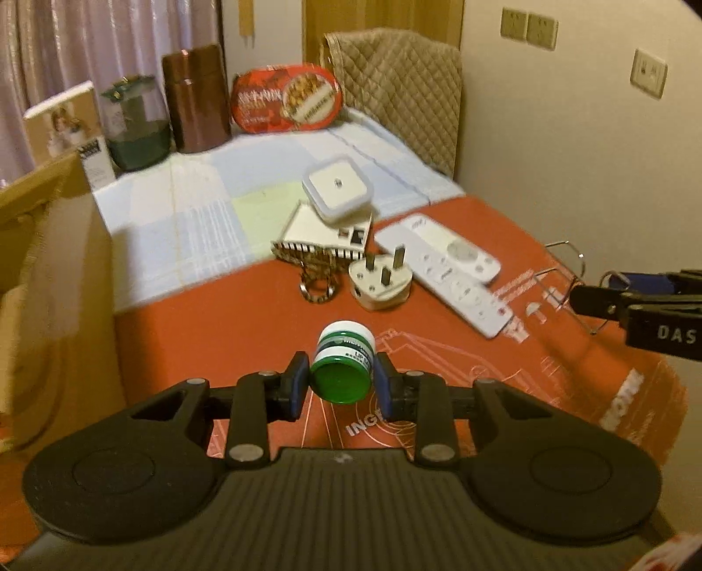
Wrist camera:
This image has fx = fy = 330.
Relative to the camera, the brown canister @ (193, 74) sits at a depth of 0.425 m.
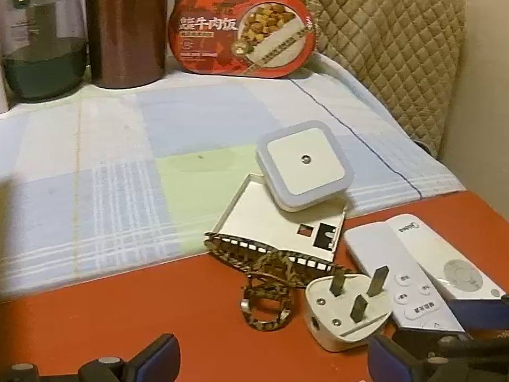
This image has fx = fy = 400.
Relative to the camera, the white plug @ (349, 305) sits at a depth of 0.230 m.
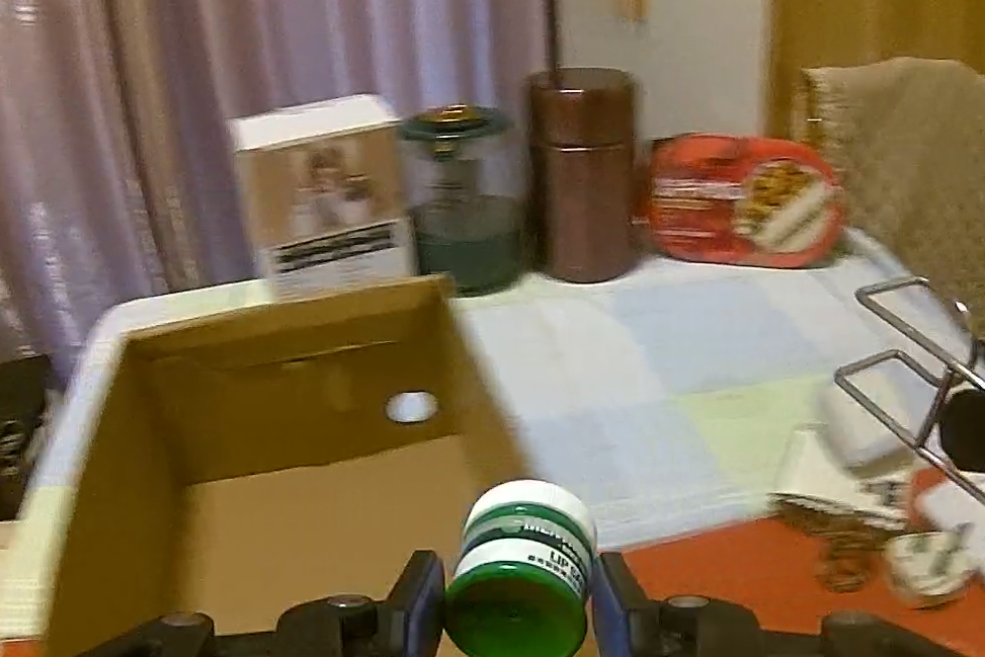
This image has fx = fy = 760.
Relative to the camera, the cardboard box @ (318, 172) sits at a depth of 0.593 m.
